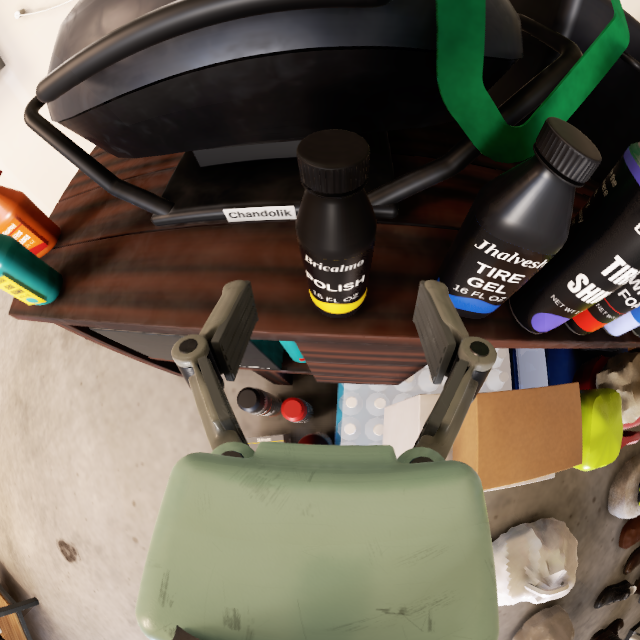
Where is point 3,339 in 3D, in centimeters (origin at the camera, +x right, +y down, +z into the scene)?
(-210.9, 13.0, 105.9)

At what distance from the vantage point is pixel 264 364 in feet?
1.872

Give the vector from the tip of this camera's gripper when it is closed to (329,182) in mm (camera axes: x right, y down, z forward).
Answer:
(-3, -55, -19)

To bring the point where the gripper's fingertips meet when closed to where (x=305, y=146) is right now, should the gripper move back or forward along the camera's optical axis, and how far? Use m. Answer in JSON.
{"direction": "back", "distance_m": 0.020}

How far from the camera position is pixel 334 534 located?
1.62 inches

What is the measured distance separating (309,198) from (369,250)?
0.051 metres

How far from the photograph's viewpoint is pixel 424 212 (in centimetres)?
29.3

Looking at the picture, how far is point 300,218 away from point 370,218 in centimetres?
3.9

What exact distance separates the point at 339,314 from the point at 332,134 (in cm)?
15.1

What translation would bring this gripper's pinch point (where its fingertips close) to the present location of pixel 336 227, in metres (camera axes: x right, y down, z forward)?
(0.002, -0.042, 0.008)

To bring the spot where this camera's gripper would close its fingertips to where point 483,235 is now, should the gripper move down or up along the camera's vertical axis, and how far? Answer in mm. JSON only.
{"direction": "up", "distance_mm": 44}

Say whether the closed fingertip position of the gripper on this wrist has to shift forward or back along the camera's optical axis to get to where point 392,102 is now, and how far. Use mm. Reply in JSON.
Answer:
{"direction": "forward", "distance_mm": 34}

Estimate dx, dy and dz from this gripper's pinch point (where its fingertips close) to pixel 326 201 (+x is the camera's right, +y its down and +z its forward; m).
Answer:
(-0.004, -0.052, -0.003)

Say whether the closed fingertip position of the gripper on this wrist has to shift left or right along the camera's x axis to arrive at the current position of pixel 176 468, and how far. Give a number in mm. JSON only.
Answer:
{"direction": "left", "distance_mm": 39}

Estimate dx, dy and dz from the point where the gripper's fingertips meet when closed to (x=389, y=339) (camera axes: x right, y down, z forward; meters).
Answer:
(0.055, 0.024, 0.115)

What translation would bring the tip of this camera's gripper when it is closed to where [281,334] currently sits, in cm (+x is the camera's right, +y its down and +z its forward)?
(-4.2, 1.9, 12.2)

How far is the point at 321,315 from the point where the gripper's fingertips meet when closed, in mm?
122

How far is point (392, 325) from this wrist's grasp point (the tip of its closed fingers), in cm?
12.8

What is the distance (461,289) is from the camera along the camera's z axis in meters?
0.204

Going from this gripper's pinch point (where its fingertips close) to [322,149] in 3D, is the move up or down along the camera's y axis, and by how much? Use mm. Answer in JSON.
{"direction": "up", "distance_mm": 71}
